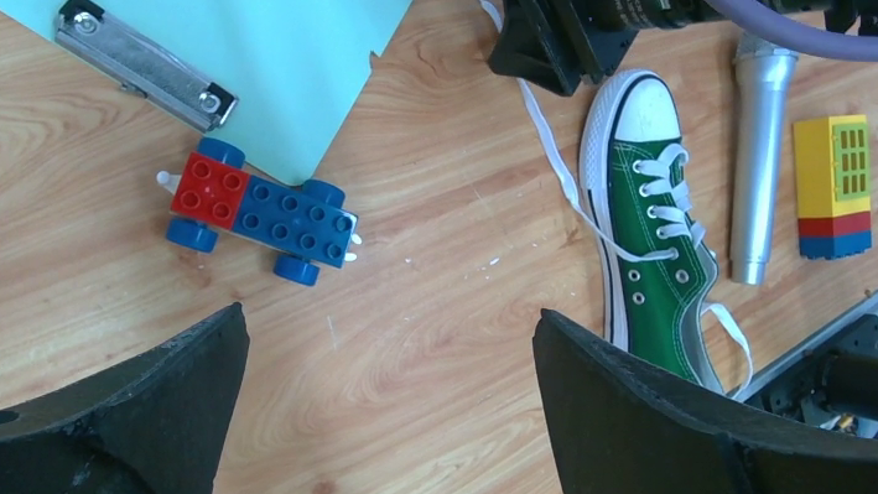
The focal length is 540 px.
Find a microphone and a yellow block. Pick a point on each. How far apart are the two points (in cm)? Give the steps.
Microphone: at (765, 63), depth ≈ 46.2 cm
Yellow block: at (812, 131), depth ≈ 51.8 cm
Offset across the image ≈ 9.7 cm
Depth offset = 51.8 - 46.2 = 5.6 cm
Straight-line distance = √(offset across the image² + depth offset²) = √(9.7² + 5.6²) = 11.2 cm
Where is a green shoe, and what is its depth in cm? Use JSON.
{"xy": [656, 256], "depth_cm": 39.4}
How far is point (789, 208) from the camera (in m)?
0.54
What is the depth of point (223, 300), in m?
0.32
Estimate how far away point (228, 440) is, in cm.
32.7
